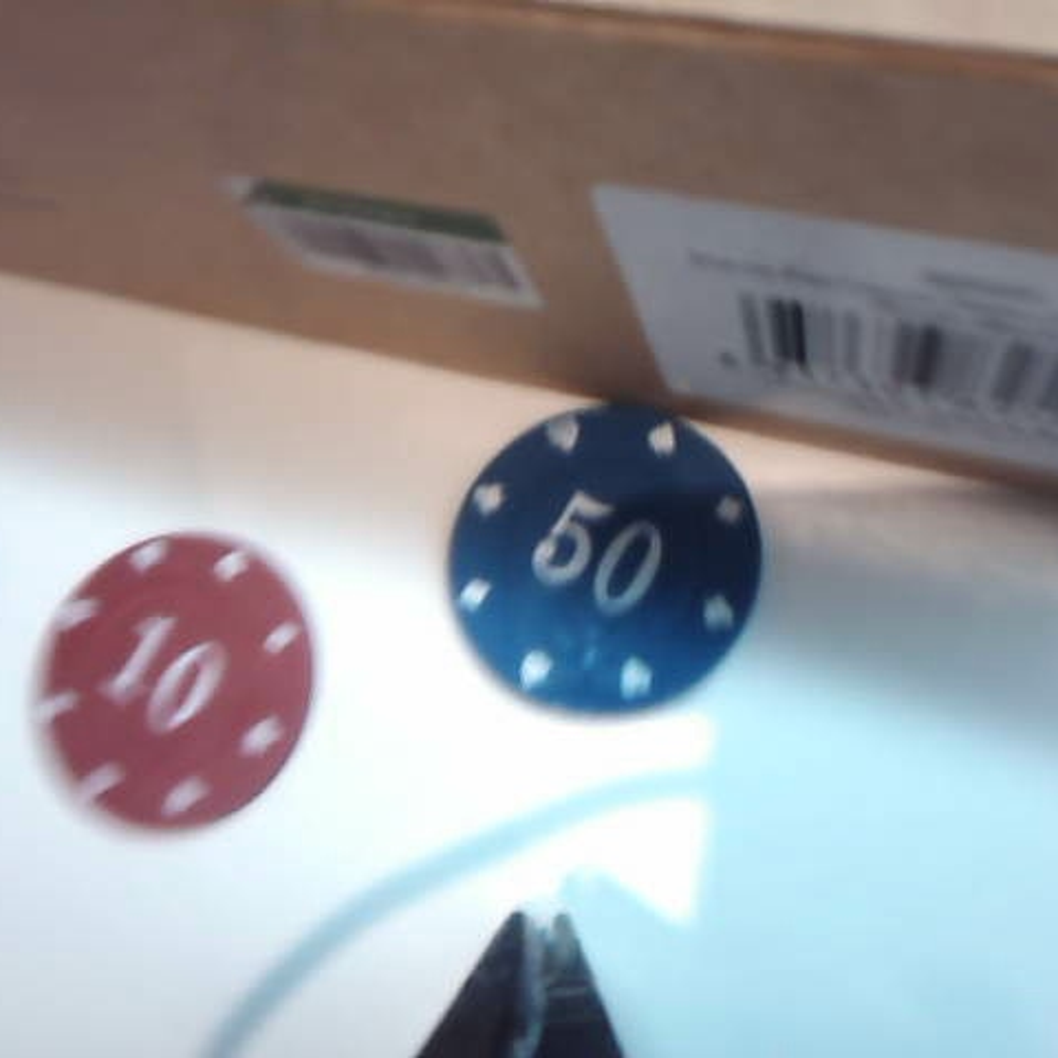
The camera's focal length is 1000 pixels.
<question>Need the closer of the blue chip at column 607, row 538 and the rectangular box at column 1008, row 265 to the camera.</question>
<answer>The rectangular box</answer>
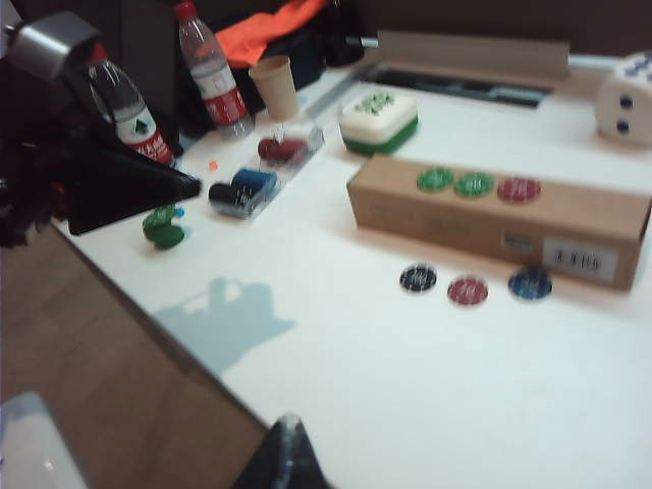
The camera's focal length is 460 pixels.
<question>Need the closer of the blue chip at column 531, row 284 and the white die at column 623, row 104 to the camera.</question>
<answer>The blue chip</answer>
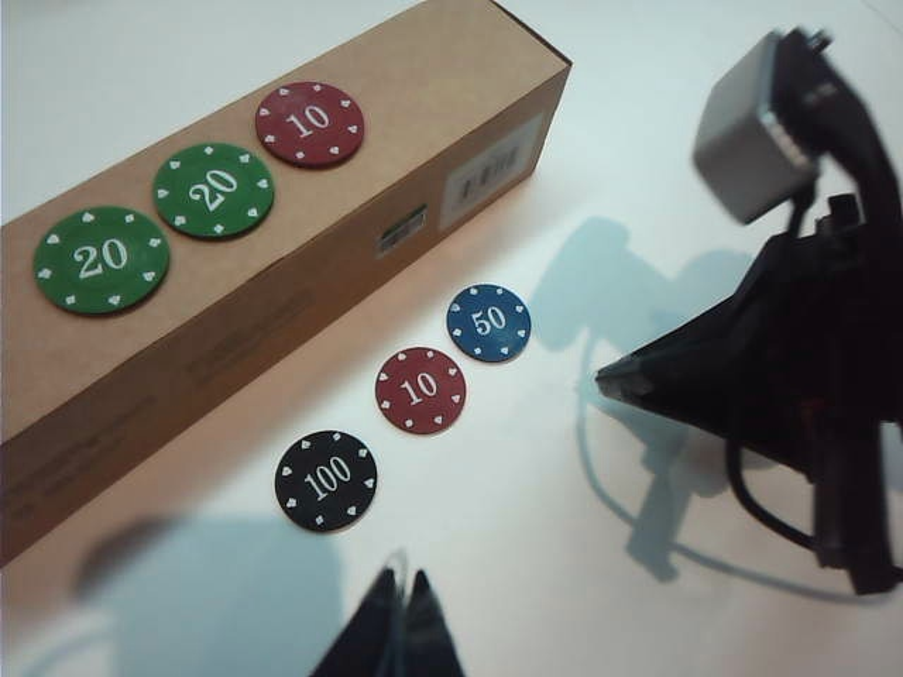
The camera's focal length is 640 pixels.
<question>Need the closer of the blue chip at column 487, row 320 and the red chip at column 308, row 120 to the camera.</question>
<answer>The red chip</answer>
